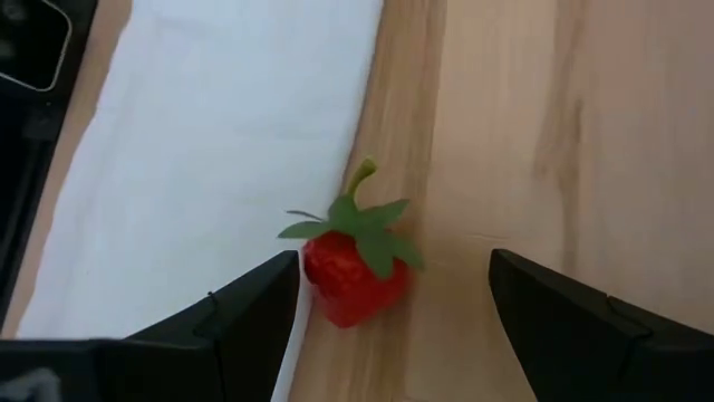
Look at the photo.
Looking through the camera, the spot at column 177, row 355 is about 0.048 m away.
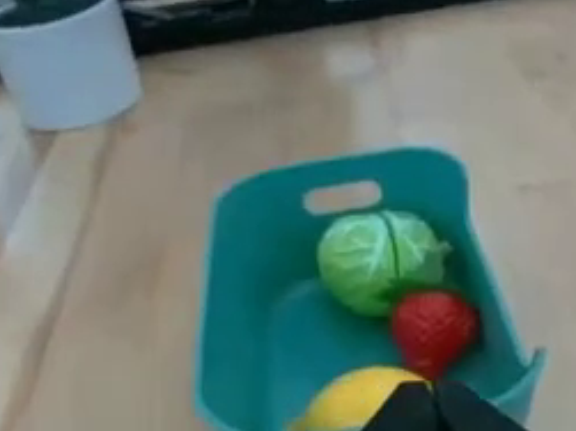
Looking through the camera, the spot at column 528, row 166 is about 0.407 m away.
